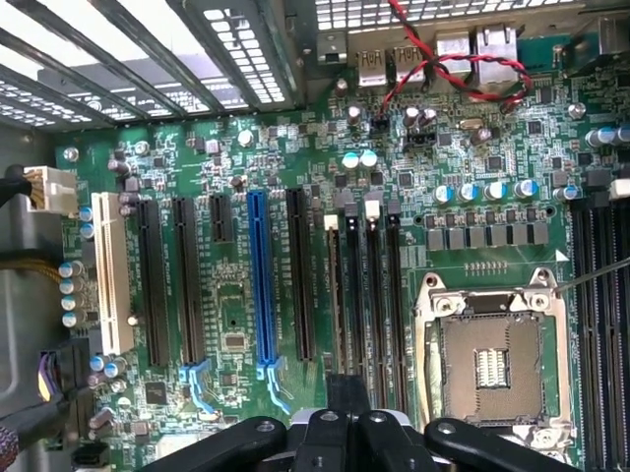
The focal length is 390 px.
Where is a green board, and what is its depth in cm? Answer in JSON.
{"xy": [298, 147], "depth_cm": 20.7}
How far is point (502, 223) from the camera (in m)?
0.198
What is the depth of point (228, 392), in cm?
21.3
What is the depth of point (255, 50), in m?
0.140
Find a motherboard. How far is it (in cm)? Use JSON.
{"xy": [268, 253], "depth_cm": 20.3}
